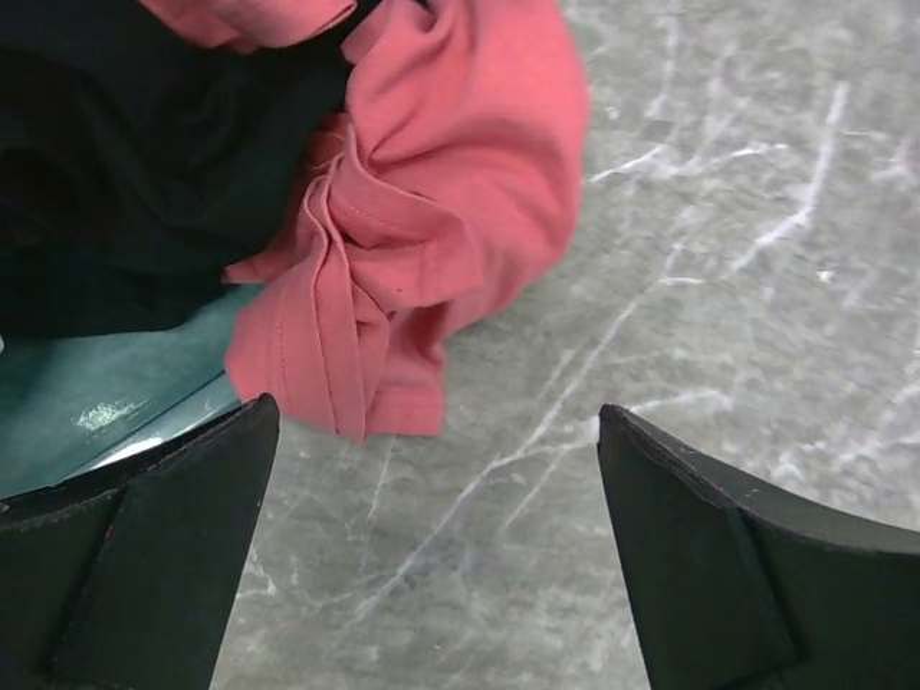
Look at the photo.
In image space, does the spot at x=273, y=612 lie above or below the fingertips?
below
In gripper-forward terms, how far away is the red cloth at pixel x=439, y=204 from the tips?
~0.07 meters
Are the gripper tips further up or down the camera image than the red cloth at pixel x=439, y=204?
down
